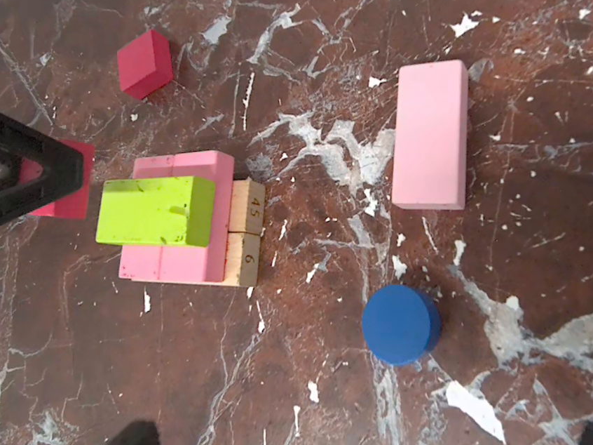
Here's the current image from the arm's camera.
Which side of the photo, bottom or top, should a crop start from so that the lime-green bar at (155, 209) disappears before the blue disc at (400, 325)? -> top
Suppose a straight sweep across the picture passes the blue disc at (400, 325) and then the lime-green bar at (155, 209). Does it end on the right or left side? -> left
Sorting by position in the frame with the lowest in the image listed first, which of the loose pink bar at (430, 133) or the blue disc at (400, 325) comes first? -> the blue disc
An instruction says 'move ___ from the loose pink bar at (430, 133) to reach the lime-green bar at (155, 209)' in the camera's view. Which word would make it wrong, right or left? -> right
